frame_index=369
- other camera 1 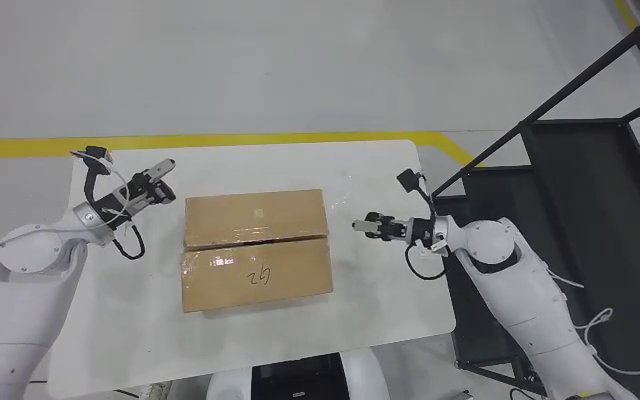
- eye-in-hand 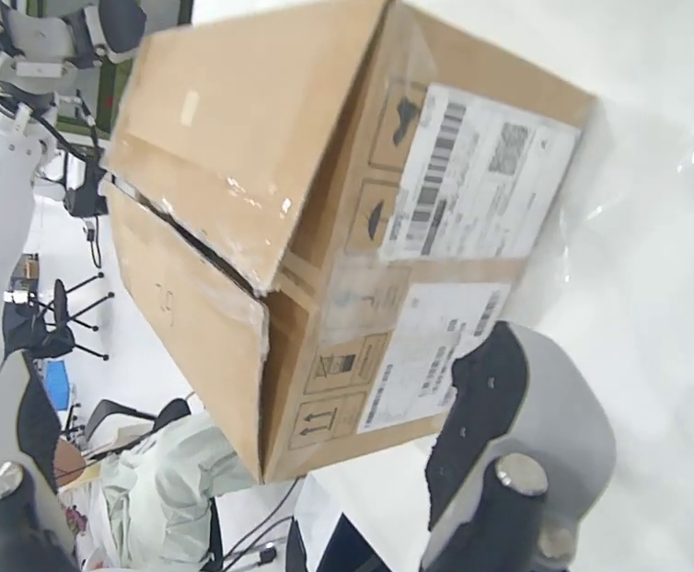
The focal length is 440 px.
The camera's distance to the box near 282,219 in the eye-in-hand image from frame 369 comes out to 18 cm.
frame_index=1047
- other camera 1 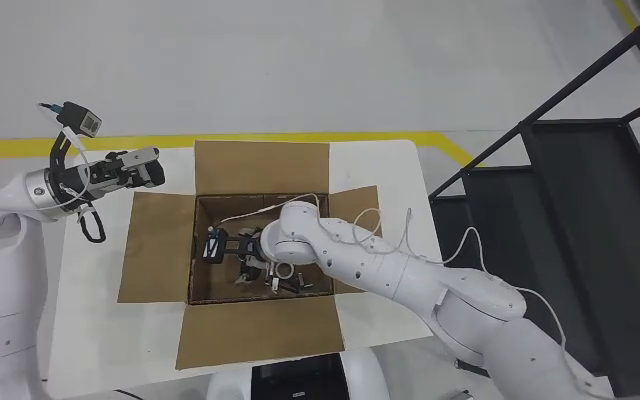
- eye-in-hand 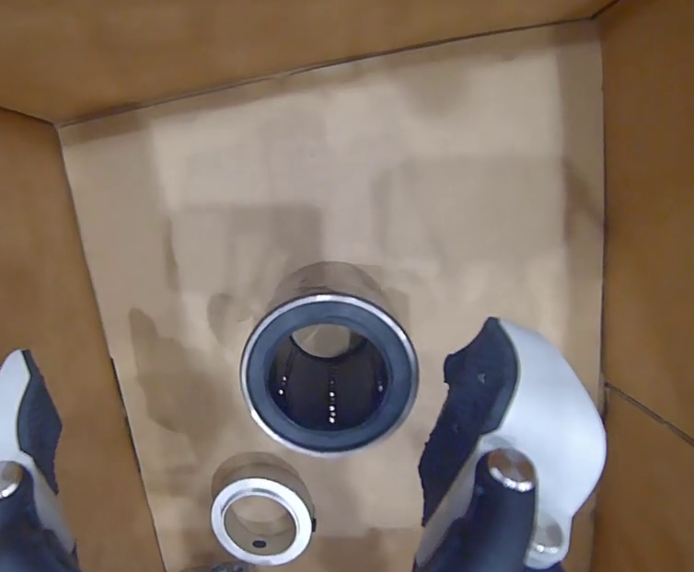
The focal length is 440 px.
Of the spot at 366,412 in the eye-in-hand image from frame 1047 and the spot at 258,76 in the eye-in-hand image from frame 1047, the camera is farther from the spot at 258,76 in the eye-in-hand image from frame 1047.
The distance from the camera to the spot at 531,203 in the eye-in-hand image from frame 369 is 26 cm.
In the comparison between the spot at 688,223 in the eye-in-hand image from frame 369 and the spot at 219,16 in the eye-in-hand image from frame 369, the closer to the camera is the spot at 688,223 in the eye-in-hand image from frame 369.
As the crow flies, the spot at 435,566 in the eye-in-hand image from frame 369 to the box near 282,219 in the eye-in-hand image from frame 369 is 14 cm.
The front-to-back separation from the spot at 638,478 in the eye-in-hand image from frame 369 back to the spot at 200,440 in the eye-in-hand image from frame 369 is 51 cm.
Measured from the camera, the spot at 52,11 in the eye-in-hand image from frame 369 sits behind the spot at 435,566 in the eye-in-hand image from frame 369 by 33 cm.
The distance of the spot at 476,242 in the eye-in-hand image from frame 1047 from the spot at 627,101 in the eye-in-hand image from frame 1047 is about 7 cm.
